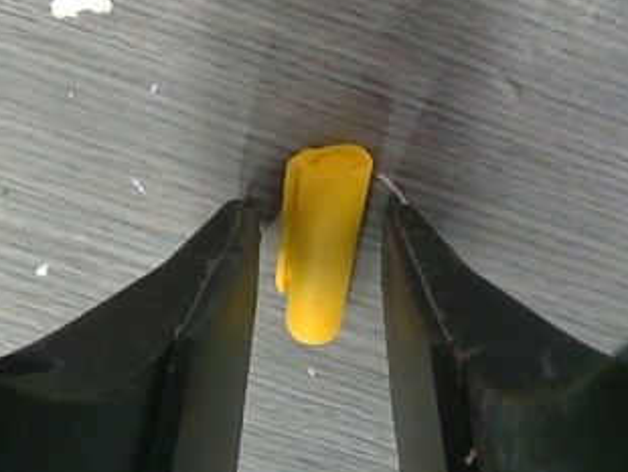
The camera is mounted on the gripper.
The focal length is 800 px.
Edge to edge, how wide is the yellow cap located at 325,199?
14 millimeters
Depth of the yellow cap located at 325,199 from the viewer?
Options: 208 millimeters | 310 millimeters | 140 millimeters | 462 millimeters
140 millimeters
